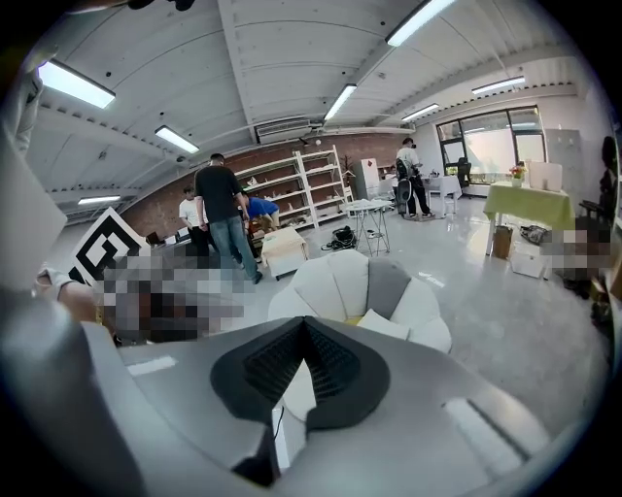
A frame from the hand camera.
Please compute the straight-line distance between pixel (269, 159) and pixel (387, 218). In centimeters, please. Just about 335.2 centimeters.
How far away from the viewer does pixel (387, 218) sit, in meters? 3.006 meters from the camera.
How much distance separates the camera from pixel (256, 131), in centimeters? Roughly 284.9 centimeters.
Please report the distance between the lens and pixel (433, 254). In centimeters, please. Estimated at 142.9 centimeters.
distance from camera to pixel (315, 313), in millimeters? The camera is 713 millimeters from pixel (315, 313).
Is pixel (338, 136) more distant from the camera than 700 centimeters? No
